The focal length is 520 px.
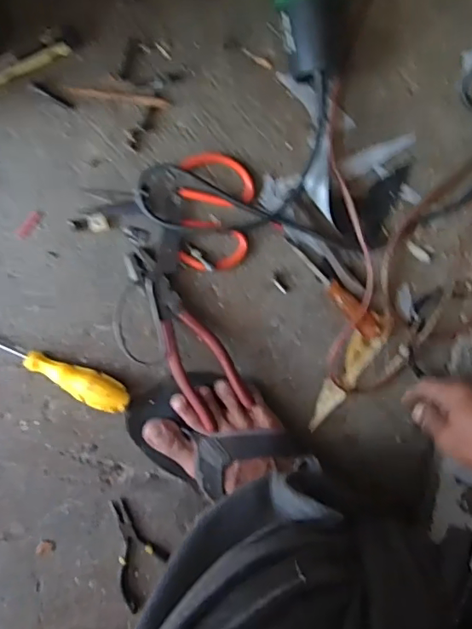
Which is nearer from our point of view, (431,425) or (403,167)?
(431,425)

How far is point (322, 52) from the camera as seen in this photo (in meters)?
0.491

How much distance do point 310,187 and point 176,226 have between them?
0.463 feet

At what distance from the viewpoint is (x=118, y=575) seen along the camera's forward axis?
1.823 feet

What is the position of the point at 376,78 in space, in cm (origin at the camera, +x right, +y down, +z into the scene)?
(14.6, -24.6, 54.5)

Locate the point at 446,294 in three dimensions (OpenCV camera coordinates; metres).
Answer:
(0.227, -0.022, 0.565)

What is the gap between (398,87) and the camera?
1.801ft

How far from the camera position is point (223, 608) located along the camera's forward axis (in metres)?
0.243

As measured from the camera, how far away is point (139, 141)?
1.701 ft

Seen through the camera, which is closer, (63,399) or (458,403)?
(458,403)

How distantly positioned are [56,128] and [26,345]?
0.220 metres

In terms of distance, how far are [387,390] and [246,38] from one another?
398 millimetres

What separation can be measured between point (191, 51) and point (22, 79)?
16.6 cm

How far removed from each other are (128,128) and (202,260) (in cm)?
15.1

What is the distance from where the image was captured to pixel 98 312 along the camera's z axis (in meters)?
0.531

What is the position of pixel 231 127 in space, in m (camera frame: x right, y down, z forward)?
(-0.005, -0.191, 0.530)

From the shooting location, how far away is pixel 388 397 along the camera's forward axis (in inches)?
22.80

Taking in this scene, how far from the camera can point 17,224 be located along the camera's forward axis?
20.23 inches

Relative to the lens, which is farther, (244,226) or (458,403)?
(244,226)

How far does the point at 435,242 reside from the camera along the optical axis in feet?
1.888

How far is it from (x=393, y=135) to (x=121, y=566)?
546mm
